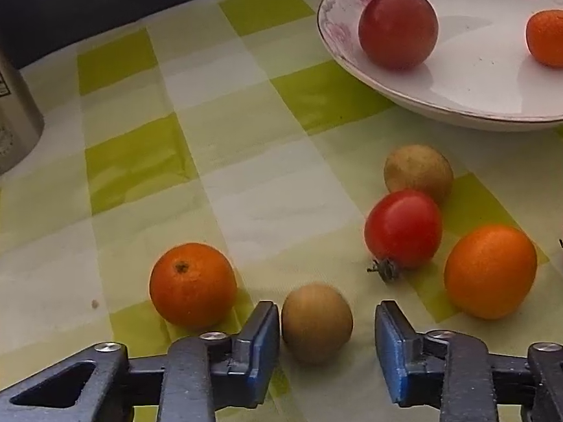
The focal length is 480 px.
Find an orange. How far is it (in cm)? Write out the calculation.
Pixel: (492, 266)
Opposite edges: (475, 315), (505, 225)
Span in pixels = sqrt((505 - 475)^2 + (315 - 225)^2) = 95 px
Actual span: about 3.3 cm
Distance from the camera = focal length * actual span / span in pixels = 480 * 3.3 / 95 = 16.7 cm
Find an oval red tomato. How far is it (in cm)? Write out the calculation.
Pixel: (405, 225)
Opposite edges: (366, 244), (441, 218)
Span in pixels = sqrt((441 - 366)^2 + (244 - 218)^2) = 79 px
Actual span: about 2.9 cm
Distance from the camera = focal length * actual span / span in pixels = 480 * 2.9 / 79 = 17.6 cm
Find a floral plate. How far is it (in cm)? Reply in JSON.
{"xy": [481, 79], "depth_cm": 24.7}
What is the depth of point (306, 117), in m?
0.246
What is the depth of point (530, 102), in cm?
23.3
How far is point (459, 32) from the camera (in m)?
0.278
